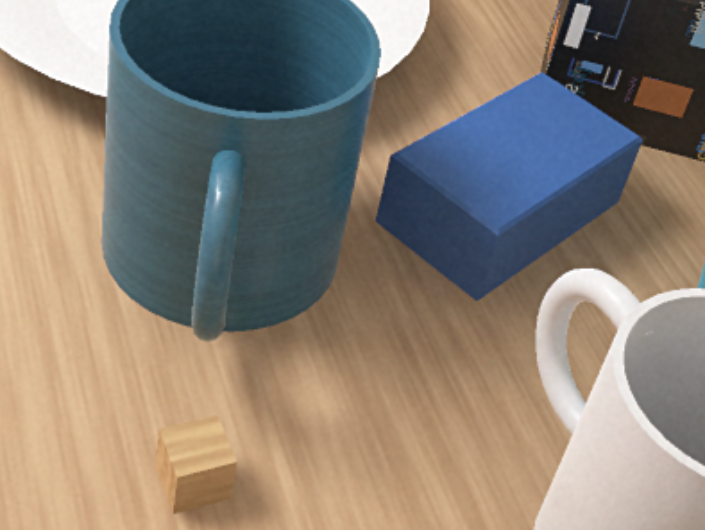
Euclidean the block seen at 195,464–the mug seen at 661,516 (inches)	5.2
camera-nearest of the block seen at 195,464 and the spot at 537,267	block seen at 195,464
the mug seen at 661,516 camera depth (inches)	12.9
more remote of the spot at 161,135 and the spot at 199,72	spot at 199,72
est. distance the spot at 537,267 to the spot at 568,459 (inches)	5.0
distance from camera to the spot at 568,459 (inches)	14.4
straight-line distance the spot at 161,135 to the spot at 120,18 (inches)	1.7
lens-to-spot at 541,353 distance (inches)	15.9
